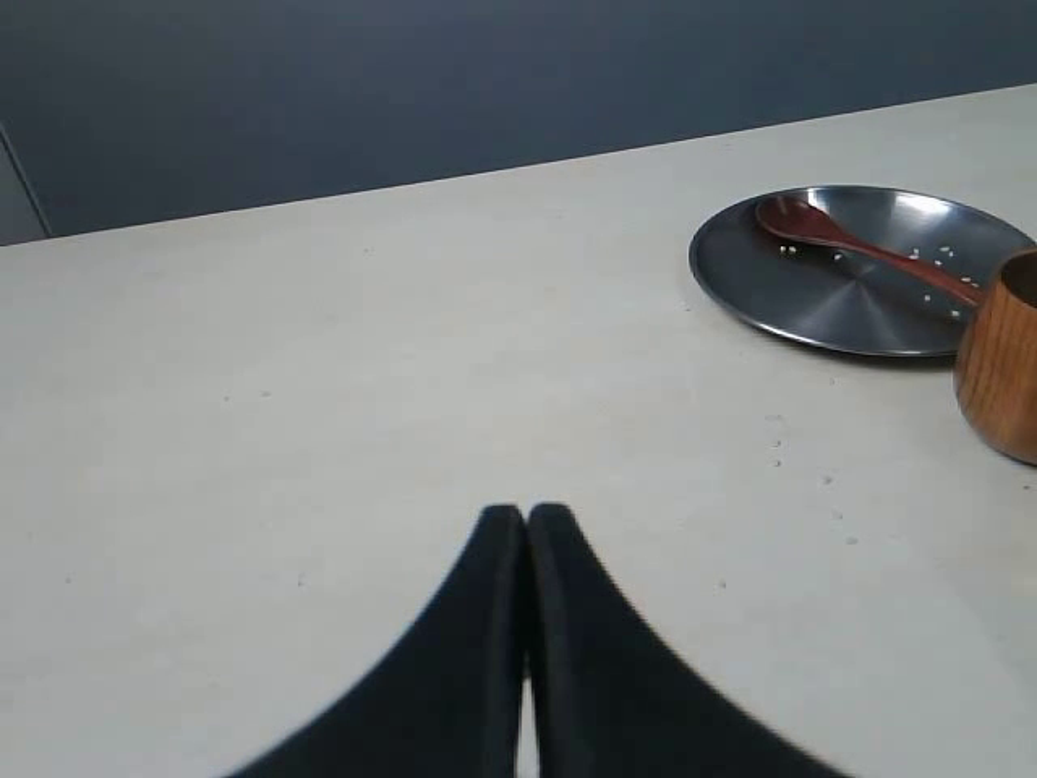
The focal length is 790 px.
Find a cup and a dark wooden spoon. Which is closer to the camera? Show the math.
Cup: pixel (995, 371), depth: about 33.4 cm
Dark wooden spoon: pixel (786, 218), depth: about 53.8 cm
Depths: 33.4 < 53.8
Answer: cup
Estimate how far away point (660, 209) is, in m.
0.591
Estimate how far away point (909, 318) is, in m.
0.450
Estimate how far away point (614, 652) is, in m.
0.077
